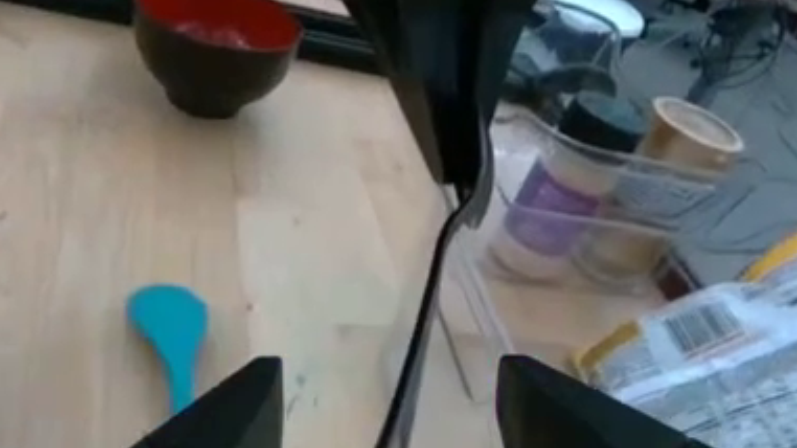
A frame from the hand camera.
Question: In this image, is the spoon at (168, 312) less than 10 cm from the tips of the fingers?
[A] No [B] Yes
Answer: [A] No

